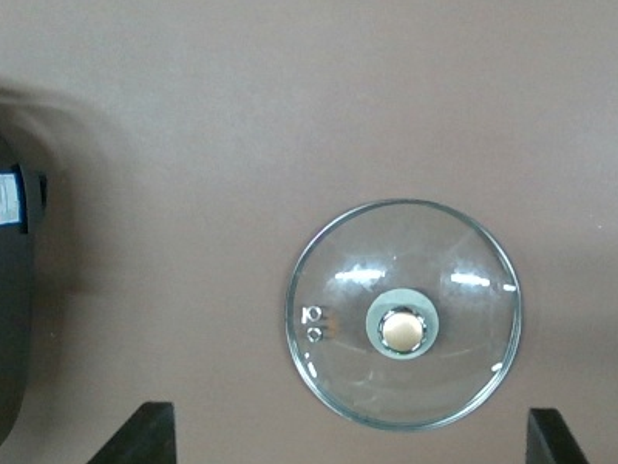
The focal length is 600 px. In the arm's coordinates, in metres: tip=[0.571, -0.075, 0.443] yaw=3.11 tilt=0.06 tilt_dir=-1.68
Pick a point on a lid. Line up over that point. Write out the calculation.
Lid: at (404, 317)
Where the gripper would land: (378, 264)
Gap right in the picture ~ 0.024 m
Gap up in the picture ~ -0.044 m
Picture right, in the arm's axes = (cos(yaw), sin(yaw)) = (cos(3.11), sin(3.11)) = (-1.000, 0.032)
Picture up, in the arm's axes = (-sin(yaw), cos(yaw)) = (-0.032, -1.000)
Move = gap right * picture right + gap up * picture up = 0.024 * (-1.000, 0.032) + (-0.044) * (-0.032, -1.000) = (-0.023, 0.045) m
New position = tip + move = (0.571, -0.075) + (-0.023, 0.045) = (0.548, -0.030) m
Length of the move = sqrt((-0.023)**2 + 0.045**2) = 0.051 m
Already lined up (within 0.02 m)? 0.051 >= 0.02, so no
